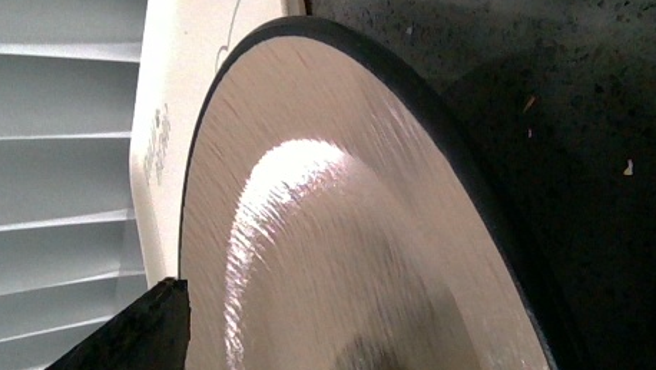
1. How far does the arm still need to advance before the fingertips are even with the plate at pixel (348, 250), in cm? Just the number.
5.7
2. Do I correct left or right to get aligned with the plate at pixel (348, 250)?
left
